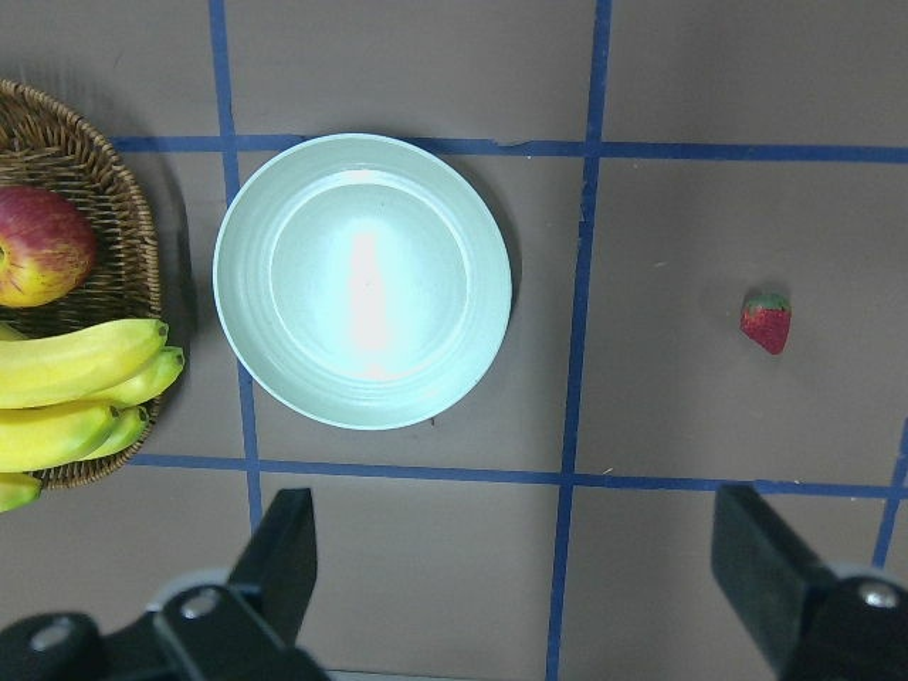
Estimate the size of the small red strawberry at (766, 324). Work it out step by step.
Real span ≈ 3.6 cm
Edge pixels: (766, 294), (766, 349)
Span in pixels = 349 - 294 = 55 px
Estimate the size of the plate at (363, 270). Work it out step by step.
Real span ≈ 19.5 cm
Edge pixels: (213, 281), (510, 281)
Span in pixels = 510 - 213 = 297 px
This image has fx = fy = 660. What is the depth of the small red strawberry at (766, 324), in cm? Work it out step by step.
Distance from the camera = focal length * real span / span in pixels = 660 * 3.6 / 55 = 43.2 cm
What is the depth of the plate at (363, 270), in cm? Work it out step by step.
Distance from the camera = focal length * real span / span in pixels = 660 * 19.5 / 297 = 43.3 cm
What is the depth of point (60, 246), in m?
0.405
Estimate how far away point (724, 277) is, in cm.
44.6
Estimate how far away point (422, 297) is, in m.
0.454
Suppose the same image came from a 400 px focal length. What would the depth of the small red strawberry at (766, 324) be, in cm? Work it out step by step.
Distance from the camera = focal length * real span / span in pixels = 400 * 3.6 / 55 = 26.2 cm
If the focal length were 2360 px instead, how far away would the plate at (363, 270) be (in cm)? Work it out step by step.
Distance from the camera = focal length * real span / span in pixels = 2360 * 19.5 / 297 = 154.9 cm
